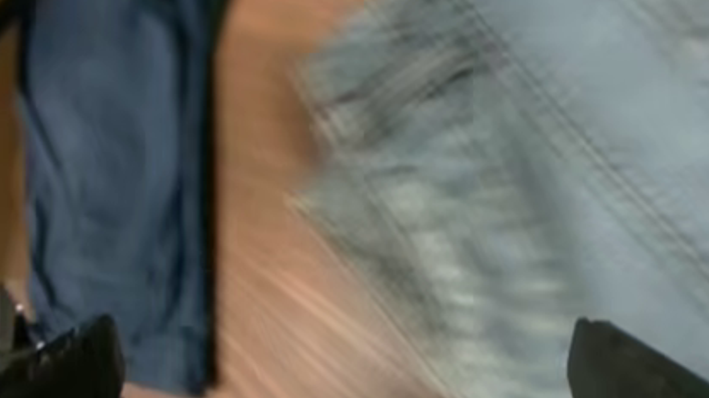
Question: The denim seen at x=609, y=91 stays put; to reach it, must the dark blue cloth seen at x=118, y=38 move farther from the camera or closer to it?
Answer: closer

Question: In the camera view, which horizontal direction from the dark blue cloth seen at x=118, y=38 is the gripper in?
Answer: right

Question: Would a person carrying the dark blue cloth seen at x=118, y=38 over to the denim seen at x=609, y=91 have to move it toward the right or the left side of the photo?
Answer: right

